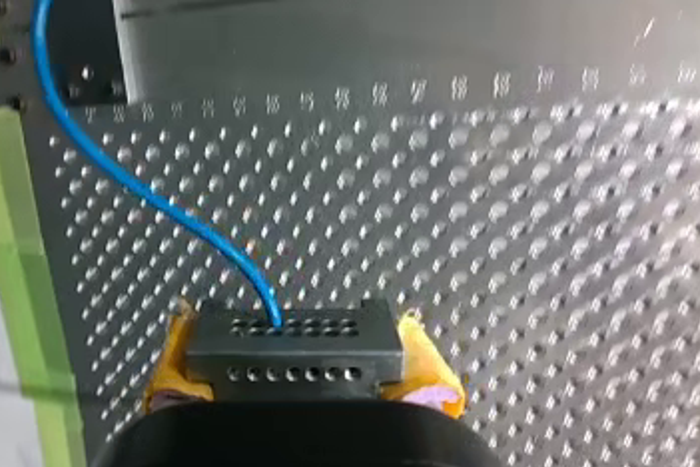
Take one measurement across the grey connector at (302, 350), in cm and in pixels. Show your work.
Actual span ≈ 4.0 cm
Edge pixels: (186, 350), (401, 350)
Span in the image = 401 - 186 = 215 px
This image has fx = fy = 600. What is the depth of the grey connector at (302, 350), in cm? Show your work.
Distance = focal length · actual span / span in the image = 600 · 4.0 / 215 = 11.2 cm
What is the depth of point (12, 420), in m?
0.477
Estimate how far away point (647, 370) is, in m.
0.317
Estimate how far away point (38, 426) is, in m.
0.468
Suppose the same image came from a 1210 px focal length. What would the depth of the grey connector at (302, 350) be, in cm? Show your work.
Distance = focal length · actual span / span in the image = 1210 · 4.0 / 215 = 22.5 cm
